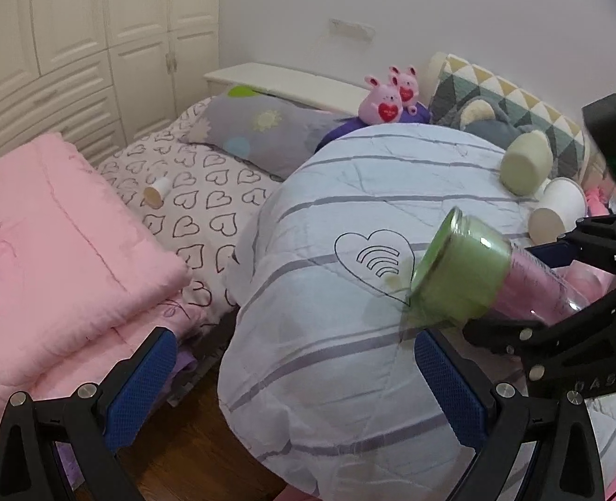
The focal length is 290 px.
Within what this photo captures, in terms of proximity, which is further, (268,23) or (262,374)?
(268,23)

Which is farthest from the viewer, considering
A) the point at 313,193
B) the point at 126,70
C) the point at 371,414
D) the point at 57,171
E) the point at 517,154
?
the point at 126,70

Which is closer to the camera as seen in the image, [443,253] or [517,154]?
[443,253]

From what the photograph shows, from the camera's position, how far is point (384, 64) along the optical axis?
1140 mm

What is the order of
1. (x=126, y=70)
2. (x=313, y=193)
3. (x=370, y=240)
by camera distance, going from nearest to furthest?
1. (x=370, y=240)
2. (x=313, y=193)
3. (x=126, y=70)

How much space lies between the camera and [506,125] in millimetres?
742

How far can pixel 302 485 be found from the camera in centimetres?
15.2

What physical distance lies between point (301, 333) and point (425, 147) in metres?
0.314

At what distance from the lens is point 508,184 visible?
326 millimetres

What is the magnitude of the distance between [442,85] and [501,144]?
1.089 feet

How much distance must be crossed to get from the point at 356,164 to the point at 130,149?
119.1 cm

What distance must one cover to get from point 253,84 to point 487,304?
1.361m

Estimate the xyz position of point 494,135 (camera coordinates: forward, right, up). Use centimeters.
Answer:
(75.8, 62.7, 37.6)

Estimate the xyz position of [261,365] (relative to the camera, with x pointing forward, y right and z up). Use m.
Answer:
(0.191, -0.032, -0.081)

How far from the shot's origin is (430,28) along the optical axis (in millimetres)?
892

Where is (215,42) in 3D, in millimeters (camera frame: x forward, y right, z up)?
(1504, -606, 1411)

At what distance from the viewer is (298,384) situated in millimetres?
160

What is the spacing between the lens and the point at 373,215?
0.246 m

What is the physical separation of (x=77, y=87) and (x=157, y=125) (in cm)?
64.3

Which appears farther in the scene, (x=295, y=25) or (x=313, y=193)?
(x=295, y=25)

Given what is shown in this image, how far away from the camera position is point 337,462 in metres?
0.133

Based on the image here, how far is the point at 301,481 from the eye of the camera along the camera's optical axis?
5.98 inches

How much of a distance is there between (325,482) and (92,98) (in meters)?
1.750
